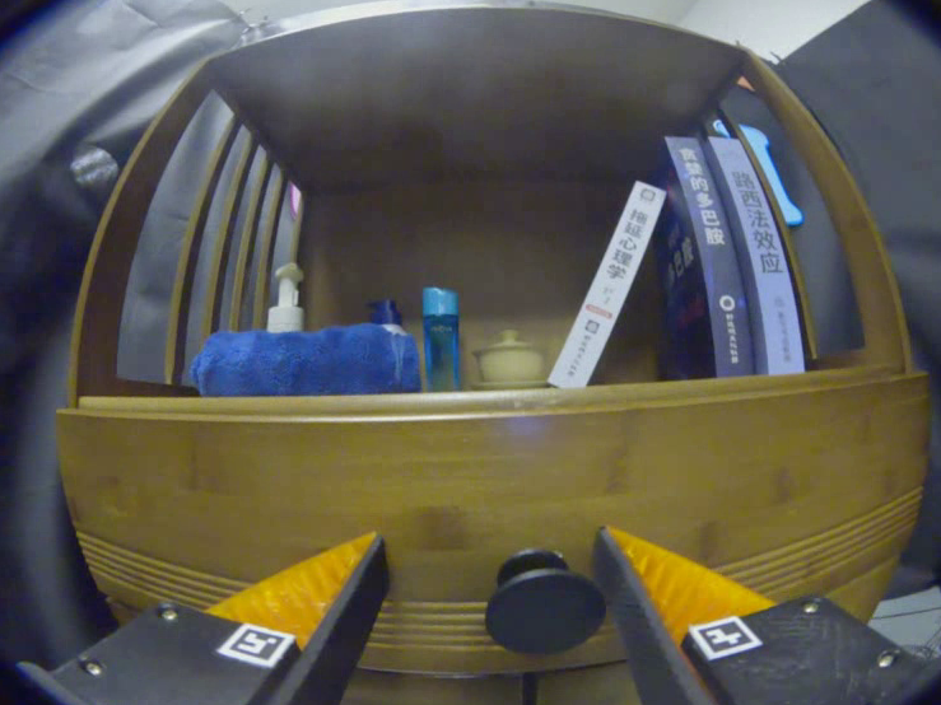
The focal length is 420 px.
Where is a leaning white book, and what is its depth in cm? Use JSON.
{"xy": [609, 284], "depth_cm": 36.5}
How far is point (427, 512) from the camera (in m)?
0.147
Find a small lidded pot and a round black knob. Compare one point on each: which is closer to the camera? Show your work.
Small lidded pot: at (511, 360), depth ≈ 42.7 cm
Round black knob: at (544, 603), depth ≈ 11.5 cm
Depths: 11.5 < 42.7
Closer to the camera: round black knob
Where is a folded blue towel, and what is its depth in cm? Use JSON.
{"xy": [303, 360], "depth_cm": 26.7}
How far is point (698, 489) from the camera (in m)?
0.151
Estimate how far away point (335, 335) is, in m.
0.291
